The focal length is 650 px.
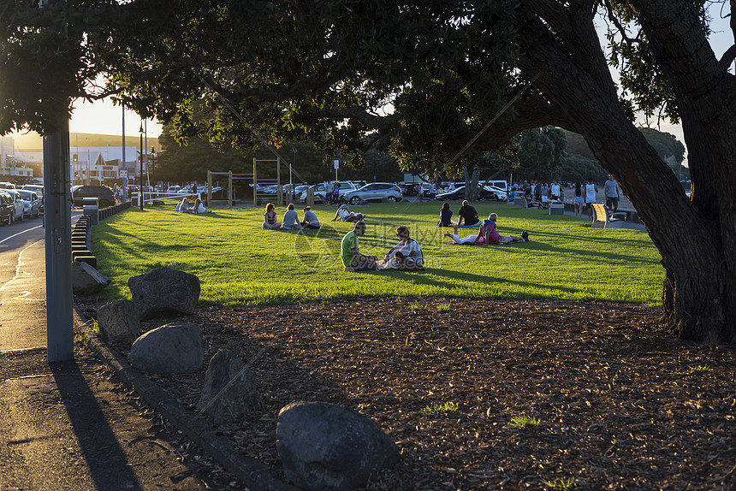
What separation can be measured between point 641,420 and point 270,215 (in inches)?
831

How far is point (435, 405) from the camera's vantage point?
5.03 meters

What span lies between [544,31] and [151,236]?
58.2 ft

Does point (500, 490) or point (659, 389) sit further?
point (659, 389)

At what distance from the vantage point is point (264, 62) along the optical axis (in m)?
7.55

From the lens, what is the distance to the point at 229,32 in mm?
5949

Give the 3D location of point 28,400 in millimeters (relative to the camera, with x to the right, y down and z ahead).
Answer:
(-2938, 1345, 5664)

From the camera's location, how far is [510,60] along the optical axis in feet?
17.3

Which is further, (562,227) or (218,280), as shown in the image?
(562,227)

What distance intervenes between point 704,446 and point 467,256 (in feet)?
40.1

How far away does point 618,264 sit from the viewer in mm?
14234

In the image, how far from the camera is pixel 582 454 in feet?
13.2

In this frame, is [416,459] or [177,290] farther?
[177,290]

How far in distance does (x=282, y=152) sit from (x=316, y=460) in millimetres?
58616

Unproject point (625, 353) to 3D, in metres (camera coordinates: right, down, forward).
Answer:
(2.51, 1.06, 6.38)

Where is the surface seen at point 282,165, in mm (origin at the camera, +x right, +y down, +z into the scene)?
(-7632, -7172, 58625)

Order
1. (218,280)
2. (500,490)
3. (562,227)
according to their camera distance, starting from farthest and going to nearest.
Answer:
(562,227) → (218,280) → (500,490)

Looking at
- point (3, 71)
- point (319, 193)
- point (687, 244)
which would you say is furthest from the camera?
point (319, 193)

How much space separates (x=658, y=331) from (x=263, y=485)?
504cm

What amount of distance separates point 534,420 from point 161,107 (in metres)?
5.65

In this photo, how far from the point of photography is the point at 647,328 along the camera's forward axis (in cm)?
735

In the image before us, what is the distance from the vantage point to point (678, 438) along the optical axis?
13.8 feet

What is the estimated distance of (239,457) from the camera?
4.25m
